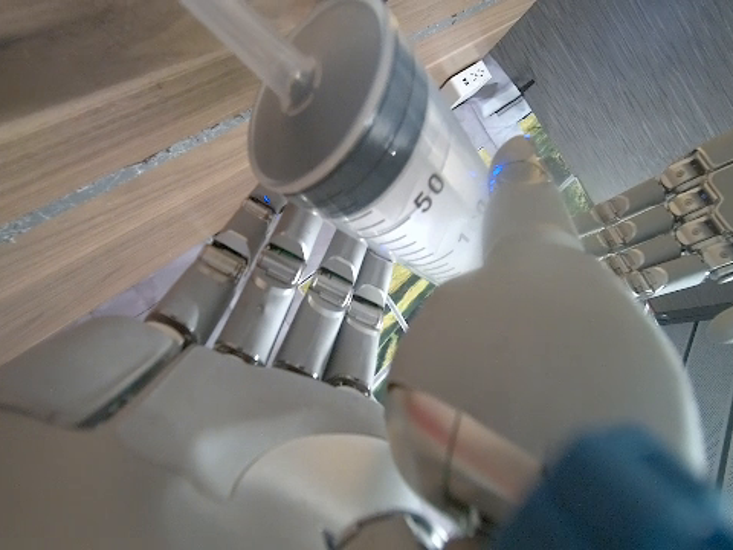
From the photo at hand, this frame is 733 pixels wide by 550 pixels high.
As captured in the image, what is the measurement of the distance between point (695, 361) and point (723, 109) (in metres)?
0.96

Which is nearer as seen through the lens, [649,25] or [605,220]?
[605,220]

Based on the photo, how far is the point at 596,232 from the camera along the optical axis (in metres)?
0.29

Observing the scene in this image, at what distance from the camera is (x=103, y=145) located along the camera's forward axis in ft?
0.66

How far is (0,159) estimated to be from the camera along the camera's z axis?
0.526 feet

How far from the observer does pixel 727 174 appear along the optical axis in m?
0.25

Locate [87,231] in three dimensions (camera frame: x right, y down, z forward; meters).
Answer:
(-0.227, -0.033, 0.263)

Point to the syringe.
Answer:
[353, 132]

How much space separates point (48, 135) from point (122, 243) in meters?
0.18

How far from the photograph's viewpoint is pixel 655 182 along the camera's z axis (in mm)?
270

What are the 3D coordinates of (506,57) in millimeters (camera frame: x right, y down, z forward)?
(628, -916, 1644)

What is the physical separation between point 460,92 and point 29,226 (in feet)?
2.52

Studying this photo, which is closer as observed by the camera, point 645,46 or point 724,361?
point 645,46

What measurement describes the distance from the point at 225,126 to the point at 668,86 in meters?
1.74

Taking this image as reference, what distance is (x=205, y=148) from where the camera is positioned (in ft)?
0.95

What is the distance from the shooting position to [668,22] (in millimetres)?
1305

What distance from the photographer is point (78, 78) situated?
0.514 feet

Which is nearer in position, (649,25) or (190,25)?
(190,25)
